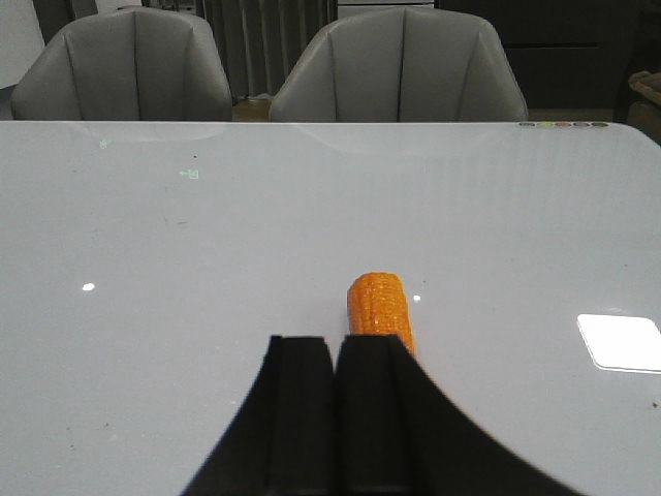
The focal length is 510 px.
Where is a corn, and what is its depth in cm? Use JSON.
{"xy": [379, 309], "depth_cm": 34.9}
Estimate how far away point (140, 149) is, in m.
0.78
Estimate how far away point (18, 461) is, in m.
0.30
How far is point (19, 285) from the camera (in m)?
0.46
